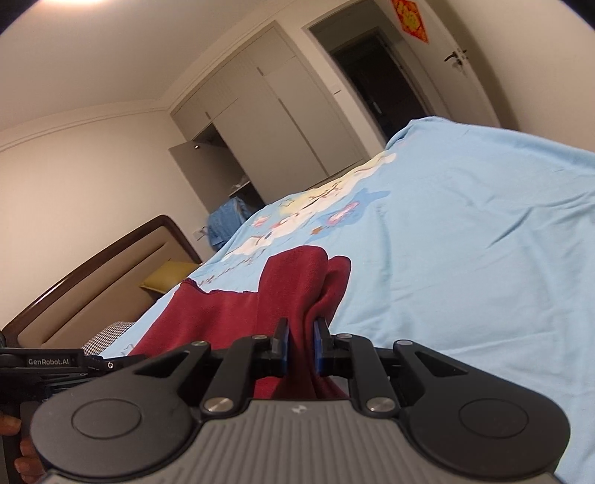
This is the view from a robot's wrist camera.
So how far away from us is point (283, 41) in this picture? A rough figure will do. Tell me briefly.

2.2 metres from the camera.

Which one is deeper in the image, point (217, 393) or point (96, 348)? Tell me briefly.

Farther: point (96, 348)

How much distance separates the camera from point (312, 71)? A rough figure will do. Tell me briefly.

Maybe 2.4 metres.

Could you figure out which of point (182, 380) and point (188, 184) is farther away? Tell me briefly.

Looks like point (188, 184).

